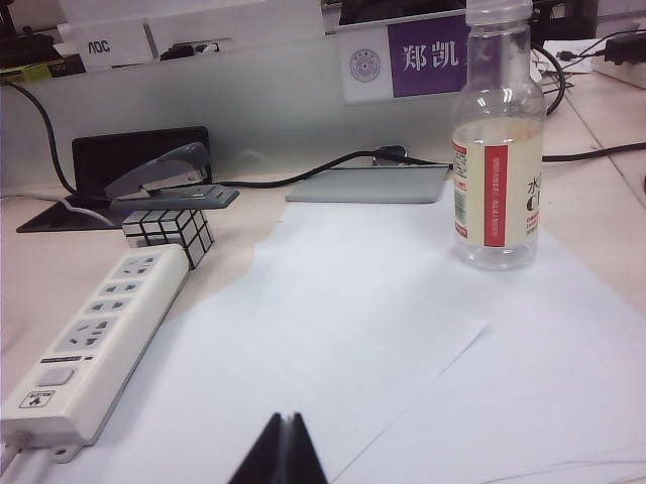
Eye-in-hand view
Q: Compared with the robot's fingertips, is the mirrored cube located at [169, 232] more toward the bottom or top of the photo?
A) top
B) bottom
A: A
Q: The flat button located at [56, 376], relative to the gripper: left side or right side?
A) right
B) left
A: B
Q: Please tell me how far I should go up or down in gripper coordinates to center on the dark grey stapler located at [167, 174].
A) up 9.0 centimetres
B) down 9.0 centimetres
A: B
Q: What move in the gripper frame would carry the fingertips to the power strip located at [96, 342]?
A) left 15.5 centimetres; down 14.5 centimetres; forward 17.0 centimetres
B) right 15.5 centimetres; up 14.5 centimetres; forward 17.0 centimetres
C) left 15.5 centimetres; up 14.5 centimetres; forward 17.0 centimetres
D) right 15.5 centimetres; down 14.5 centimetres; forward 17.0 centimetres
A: A
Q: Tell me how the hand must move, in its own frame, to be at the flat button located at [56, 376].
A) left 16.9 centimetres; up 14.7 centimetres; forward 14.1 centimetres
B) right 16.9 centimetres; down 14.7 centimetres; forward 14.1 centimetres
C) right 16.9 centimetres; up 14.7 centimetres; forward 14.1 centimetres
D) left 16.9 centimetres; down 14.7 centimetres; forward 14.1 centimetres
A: D
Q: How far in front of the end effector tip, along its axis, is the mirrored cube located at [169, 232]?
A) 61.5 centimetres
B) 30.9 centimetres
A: B
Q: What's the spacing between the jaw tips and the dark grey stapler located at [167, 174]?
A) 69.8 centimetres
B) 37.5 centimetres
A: B
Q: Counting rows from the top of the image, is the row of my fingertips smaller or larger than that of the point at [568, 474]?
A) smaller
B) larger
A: A
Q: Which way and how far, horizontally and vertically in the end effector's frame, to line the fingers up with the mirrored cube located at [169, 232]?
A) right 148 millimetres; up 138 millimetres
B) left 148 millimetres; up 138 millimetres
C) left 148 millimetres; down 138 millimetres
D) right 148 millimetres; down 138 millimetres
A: C
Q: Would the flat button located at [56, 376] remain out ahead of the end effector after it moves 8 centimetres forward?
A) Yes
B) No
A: A
